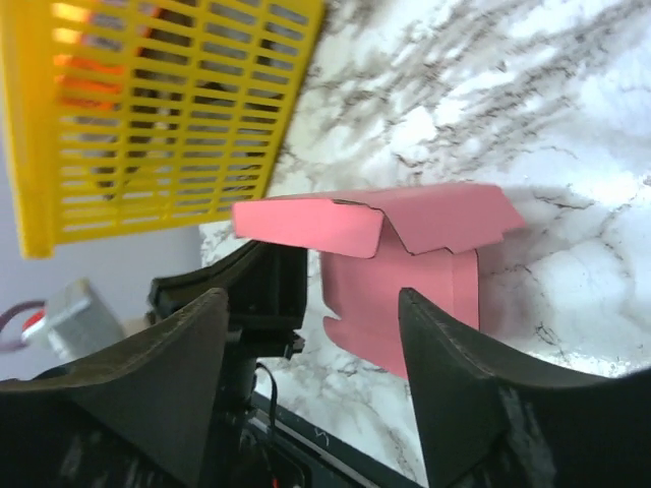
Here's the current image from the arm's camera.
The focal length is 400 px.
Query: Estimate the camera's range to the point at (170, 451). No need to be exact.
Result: 4 in
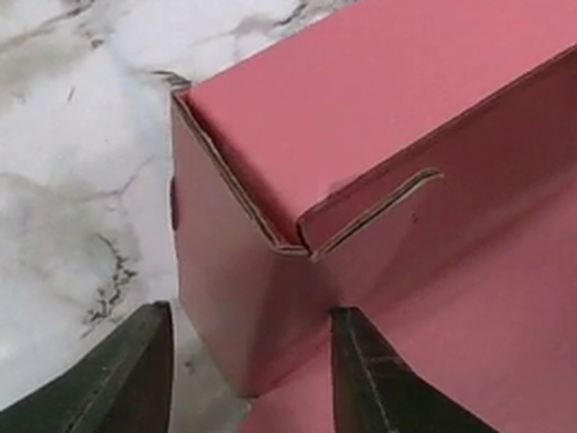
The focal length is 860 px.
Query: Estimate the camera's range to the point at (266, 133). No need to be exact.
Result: 4 in
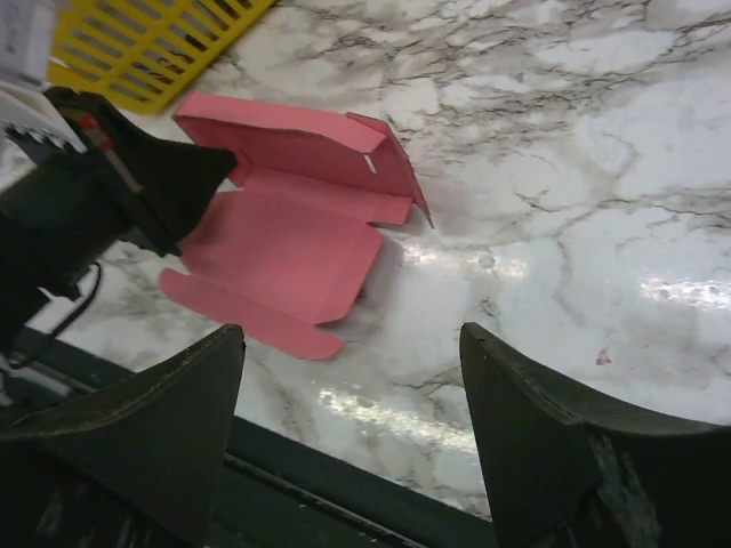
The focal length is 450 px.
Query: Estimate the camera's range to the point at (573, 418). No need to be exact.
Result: 3 in
